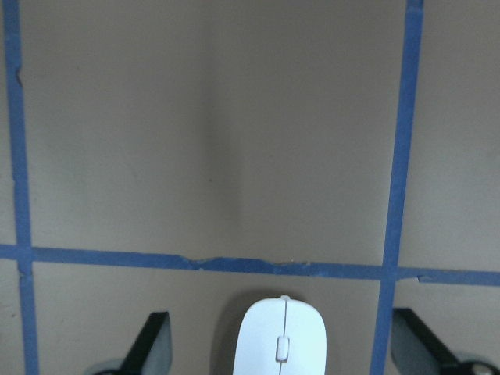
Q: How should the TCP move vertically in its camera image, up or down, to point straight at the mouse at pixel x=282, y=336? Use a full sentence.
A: To line up on the mouse at pixel x=282, y=336, the camera view shows the gripper should go down.
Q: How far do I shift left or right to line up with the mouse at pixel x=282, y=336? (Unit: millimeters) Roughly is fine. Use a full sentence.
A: The left/right gap between the gripper fingers and the mouse at pixel x=282, y=336 measures 7mm right.
